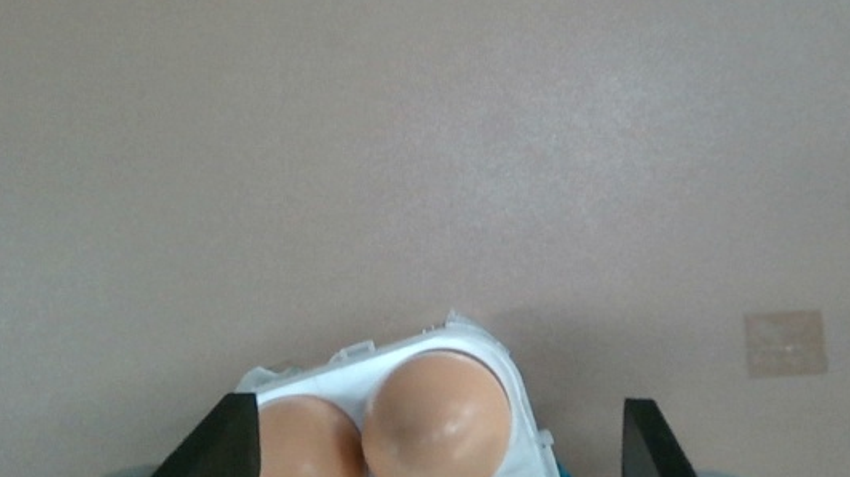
What's the distance from the claw tips to the box seen at 516,400 (millimeters)? No need to be exact.
=> 40 millimeters.
